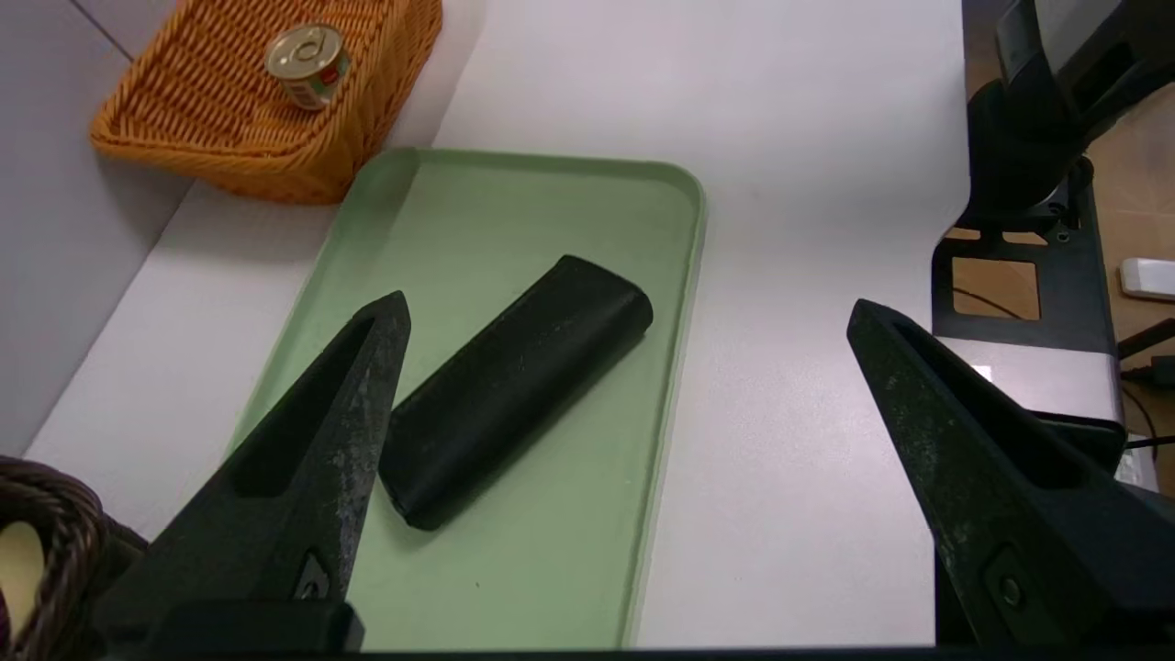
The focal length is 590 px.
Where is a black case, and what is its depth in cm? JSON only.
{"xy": [536, 356], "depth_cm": 33.2}
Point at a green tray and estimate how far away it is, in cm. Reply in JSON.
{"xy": [459, 223], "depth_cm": 43.4}
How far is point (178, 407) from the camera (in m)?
0.408
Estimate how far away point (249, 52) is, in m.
0.508
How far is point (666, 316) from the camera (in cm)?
37.4
